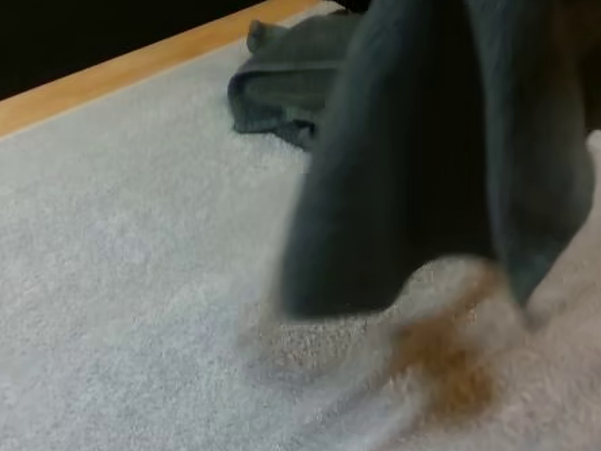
pixel (176,234) depth estimate - 51 cm
pixel (2,22) depth estimate - 79 cm
pixel (111,87) depth estimate - 63 cm
pixel (3,249) depth estimate - 49 cm
pixel (71,11) depth estimate - 83 cm
pixel (295,397) depth estimate - 42 cm
